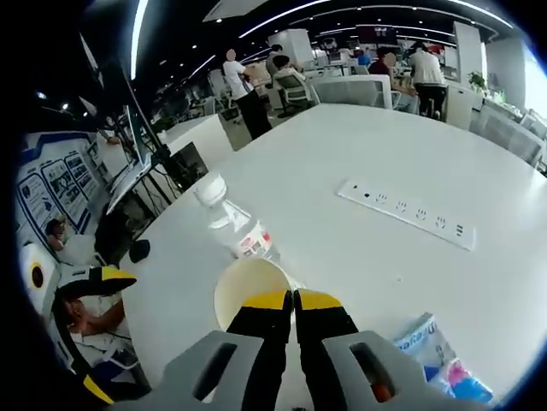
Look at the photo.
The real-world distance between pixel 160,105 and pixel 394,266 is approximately 214.3 inches.
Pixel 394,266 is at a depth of 9.3 inches.
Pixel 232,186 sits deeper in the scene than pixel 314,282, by 9.9 inches.
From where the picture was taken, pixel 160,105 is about 130.2 inches away.
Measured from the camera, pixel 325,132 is 24.3 inches away.
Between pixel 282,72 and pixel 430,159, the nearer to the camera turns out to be pixel 430,159.
